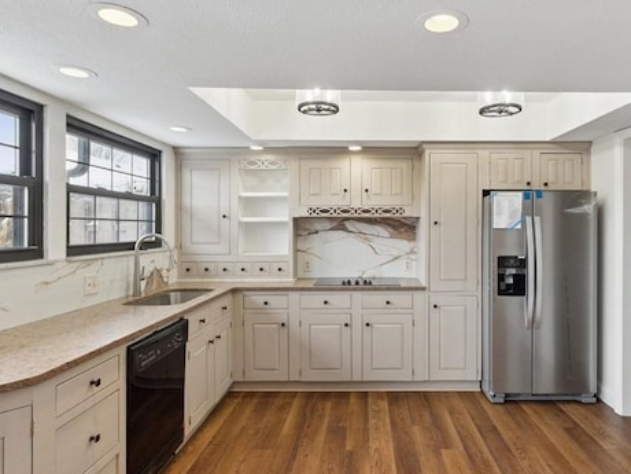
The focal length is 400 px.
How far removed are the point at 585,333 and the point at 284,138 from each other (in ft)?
9.76

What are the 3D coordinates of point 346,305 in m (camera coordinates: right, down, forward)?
(0.28, 0.60, 3.44)

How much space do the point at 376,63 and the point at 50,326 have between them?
2099 millimetres

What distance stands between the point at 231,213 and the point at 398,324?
1.88 meters

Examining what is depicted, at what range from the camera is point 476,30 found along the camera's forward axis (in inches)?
56.1

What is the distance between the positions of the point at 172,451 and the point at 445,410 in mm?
1948

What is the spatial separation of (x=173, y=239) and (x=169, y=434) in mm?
1933

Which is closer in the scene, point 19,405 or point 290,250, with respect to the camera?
point 19,405

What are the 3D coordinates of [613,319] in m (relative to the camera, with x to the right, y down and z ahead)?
(2.35, 0.65, 2.90)

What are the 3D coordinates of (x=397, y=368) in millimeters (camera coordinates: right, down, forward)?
(721, 1146, 3401)

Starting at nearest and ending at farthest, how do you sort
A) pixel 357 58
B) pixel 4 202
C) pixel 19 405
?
pixel 19 405, pixel 357 58, pixel 4 202

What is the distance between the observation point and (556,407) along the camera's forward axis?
2980 mm

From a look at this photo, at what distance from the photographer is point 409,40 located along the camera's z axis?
1.52 meters

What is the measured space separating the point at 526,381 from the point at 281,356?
2.04 meters

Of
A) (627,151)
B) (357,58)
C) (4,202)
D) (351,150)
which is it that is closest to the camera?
(357,58)

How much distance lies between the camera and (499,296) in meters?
3.09

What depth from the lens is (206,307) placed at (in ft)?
9.77

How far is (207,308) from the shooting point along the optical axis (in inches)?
118

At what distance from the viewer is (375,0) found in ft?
4.14

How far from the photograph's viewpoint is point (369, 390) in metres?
3.45

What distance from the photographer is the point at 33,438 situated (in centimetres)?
150

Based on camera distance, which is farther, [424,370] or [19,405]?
[424,370]
